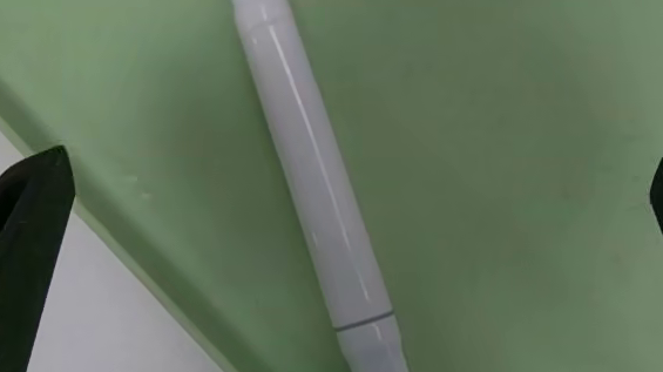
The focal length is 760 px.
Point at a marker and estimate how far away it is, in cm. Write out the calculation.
Pixel: (317, 182)
Endpoints: (289, 192), (347, 172)
Span in pixels = √((347 - 289)² + (192 - 172)²) = 61 px
Physical span ≈ 1.6 cm
Depth = focal length × physical span / span in pixels = 760 × 1.6 / 61 = 19.9 cm
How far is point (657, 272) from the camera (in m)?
0.20
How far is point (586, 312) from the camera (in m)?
0.20
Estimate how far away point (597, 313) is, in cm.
19.9
